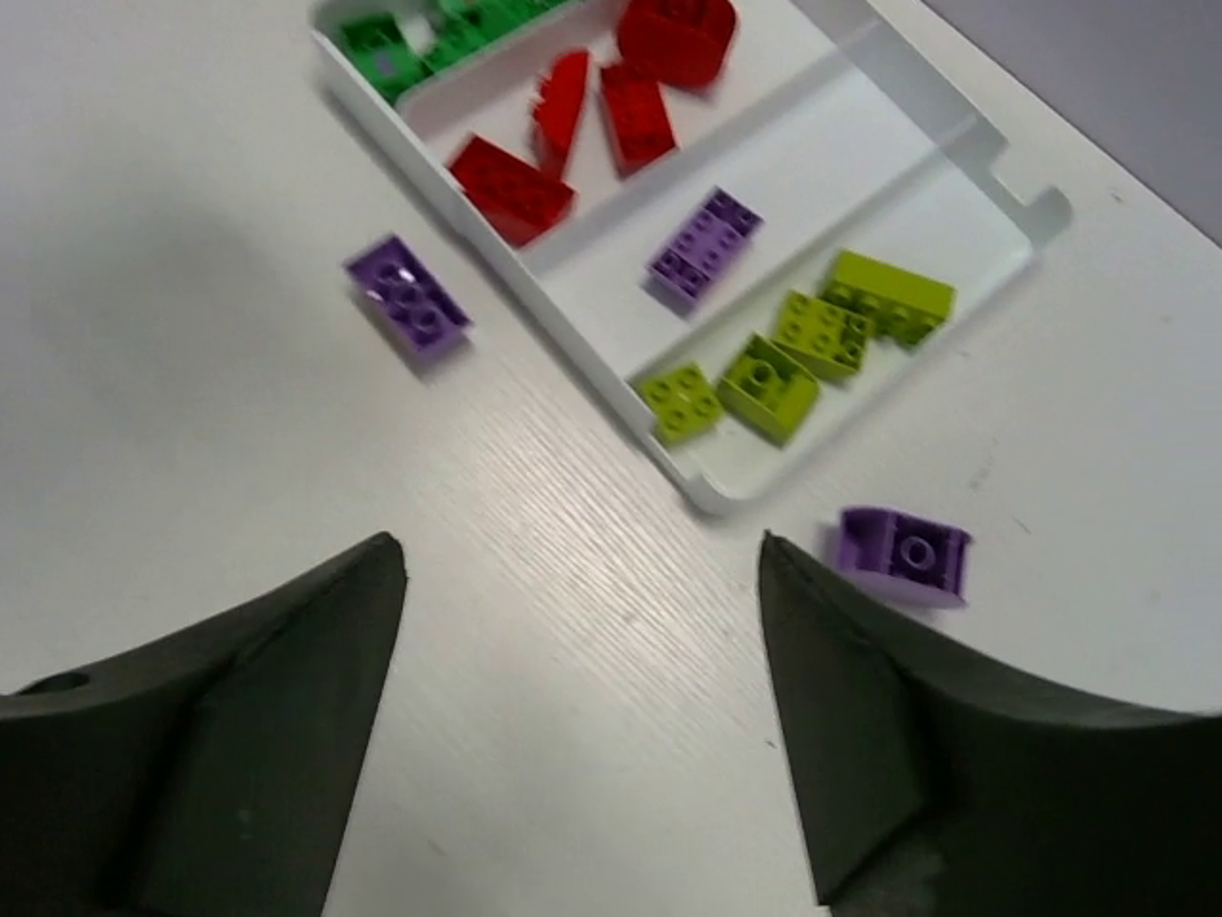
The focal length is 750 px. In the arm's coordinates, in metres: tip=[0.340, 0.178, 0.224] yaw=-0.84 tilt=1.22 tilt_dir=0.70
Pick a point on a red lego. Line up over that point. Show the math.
Red lego: pixel (524, 201)
Going straight down, the gripper lands at: (550, 652)
Error right in the picture ≈ -0.023 m
Error up in the picture ≈ 0.219 m
Picture right, in the arm's axes = (cos(yaw), sin(yaw)) = (cos(-0.84), sin(-0.84)) = (0.667, -0.745)
Picture up, in the arm's axes = (-sin(yaw), cos(yaw)) = (0.745, 0.667)
Move = error right × picture right + error up × picture up = -0.023 × (0.667, -0.745) + 0.219 × (0.745, 0.667) = (0.148, 0.163) m
Goal = tip + move = (0.340, 0.178) + (0.148, 0.163) = (0.488, 0.341) m
Distance to move = √(0.148² + 0.163²) = 0.220 m
Already lined up (within 0.02 m)? 0.220 ≥ 0.02, so no
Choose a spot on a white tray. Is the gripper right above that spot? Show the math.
White tray: pixel (829, 125)
Going straight down, the gripper lands at: (550, 652)
Error right in the picture ≈ 0.152 m
Error up in the picture ≈ 0.303 m
Picture right, in the arm's axes = (cos(yaw), sin(yaw)) = (cos(-0.84), sin(-0.84)) = (0.667, -0.745)
Picture up, in the arm's axes = (-sin(yaw), cos(yaw)) = (0.745, 0.667)
Move = error right × picture right + error up × picture up = 0.152 × (0.667, -0.745) + 0.303 × (0.745, 0.667) = (0.327, 0.089) m
Goal = tip + move = (0.340, 0.178) + (0.327, 0.089) = (0.667, 0.267) m
Distance to move = √(0.327² + 0.089²) = 0.339 m
Lined up (within 0.02 m)? 0.339 ≥ 0.02, so no
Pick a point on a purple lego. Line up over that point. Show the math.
Purple lego: pixel (905, 558)
Going straight down, the gripper lands at: (550, 652)
Error right in the picture ≈ 0.154 m
Error up in the picture ≈ 0.039 m
Picture right, in the arm's axes = (cos(yaw), sin(yaw)) = (cos(-0.84), sin(-0.84)) = (0.667, -0.745)
Picture up, in the arm's axes = (-sin(yaw), cos(yaw)) = (0.745, 0.667)
Move = error right × picture right + error up × picture up = 0.154 × (0.667, -0.745) + 0.039 × (0.745, 0.667) = (0.132, -0.089) m
Goal = tip + move = (0.340, 0.178) + (0.132, -0.089) = (0.472, 0.089) m
Distance to move = √(0.132² + (-0.089)²) = 0.159 m
Already lined up (within 0.02 m)? 0.159 ≥ 0.02, so no
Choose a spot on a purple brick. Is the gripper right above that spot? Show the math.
Purple brick: pixel (430, 323)
Going straight down, the gripper lands at: (550, 652)
Error right in the picture ≈ -0.066 m
Error up in the picture ≈ 0.154 m
Picture right, in the arm's axes = (cos(yaw), sin(yaw)) = (cos(-0.84), sin(-0.84)) = (0.667, -0.745)
Picture up, in the arm's axes = (-sin(yaw), cos(yaw)) = (0.745, 0.667)
Move = error right × picture right + error up × picture up = -0.066 × (0.667, -0.745) + 0.154 × (0.745, 0.667) = (0.071, 0.152) m
Goal = tip + move = (0.340, 0.178) + (0.071, 0.152) = (0.411, 0.330) m
Distance to move = √(0.071² + 0.152²) = 0.168 m
Lined up (within 0.02 m)? 0.168 ≥ 0.02, so no
